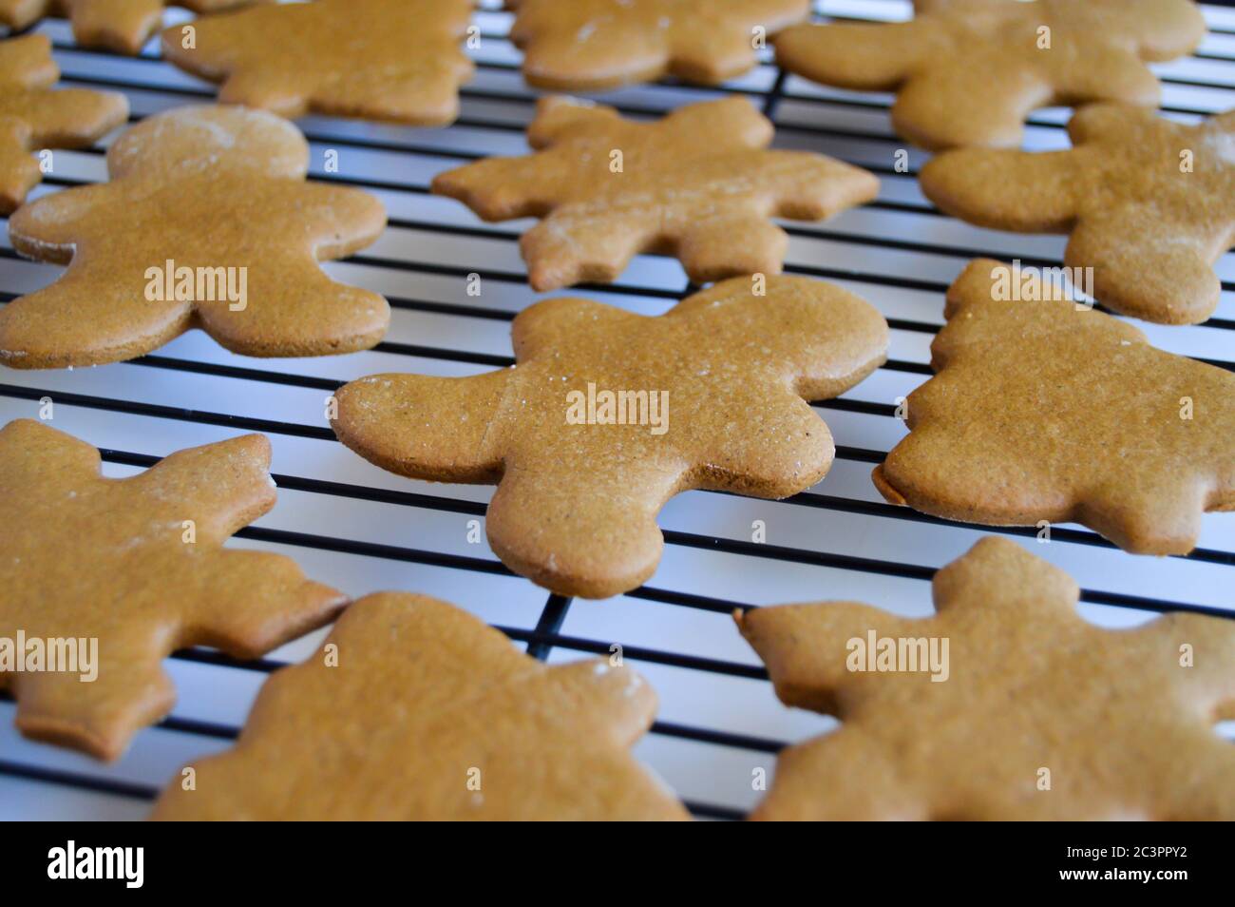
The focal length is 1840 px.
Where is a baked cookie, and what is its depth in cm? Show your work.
Position in the image: (622, 421)
Edges: (367, 458), (882, 355)
Span in the image = √((882 − 367)² + (458 − 355)²) = 525 px
Actual span ≈ 8.0 cm
Distance = focal length × actual span ÷ span in the image = 1840 × 8.0 ÷ 525 = 28.0 cm
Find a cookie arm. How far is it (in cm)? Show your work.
Position in the image: (425, 424)
Edges: (336, 415), (501, 433)
Span in the image = √((501 − 336)² + (433 − 415)²) = 166 px
Actual span ≈ 2.5 cm
Distance = focal length × actual span ÷ span in the image = 1840 × 2.5 ÷ 166 = 27.7 cm
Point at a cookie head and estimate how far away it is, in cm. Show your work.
Position in the image: (209, 144)
Edges: (107, 149), (305, 143)
Span in the image = √((305 − 107)² + (149 − 143)²) = 198 px
Actual span ≈ 3.6 cm
Distance = focal length × actual span ÷ span in the image = 1840 × 3.6 ÷ 198 = 33.5 cm
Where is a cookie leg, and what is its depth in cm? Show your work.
Position in the image: (580, 526)
Edges: (486, 528), (655, 523)
Span in the image = √((655 − 486)² + (528 − 523)²) = 169 px
Actual span ≈ 2.4 cm
Distance = focal length × actual span ÷ span in the image = 1840 × 2.4 ÷ 169 = 26.1 cm
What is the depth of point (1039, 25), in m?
0.37
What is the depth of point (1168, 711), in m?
0.24
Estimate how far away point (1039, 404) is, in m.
0.28
